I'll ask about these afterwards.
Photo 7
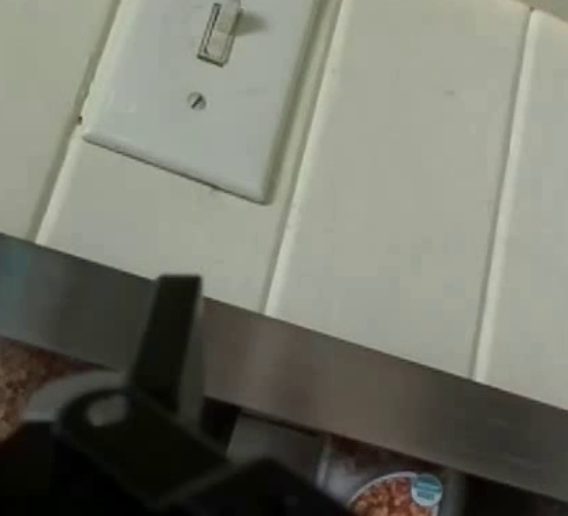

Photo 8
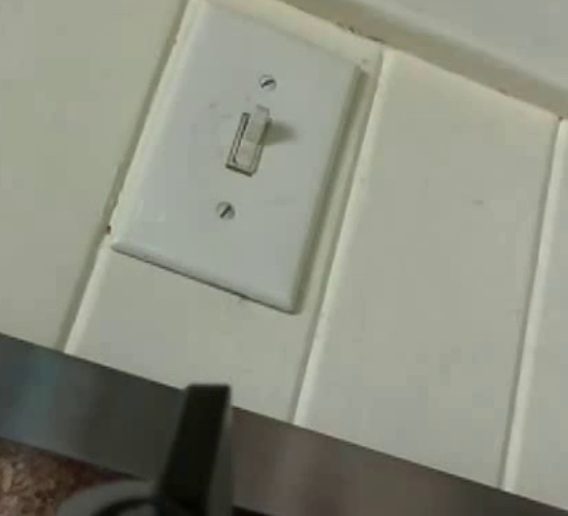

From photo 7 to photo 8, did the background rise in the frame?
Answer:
No
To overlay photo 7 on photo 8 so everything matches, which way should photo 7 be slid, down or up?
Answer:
Down
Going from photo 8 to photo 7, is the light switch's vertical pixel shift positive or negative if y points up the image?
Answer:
Positive
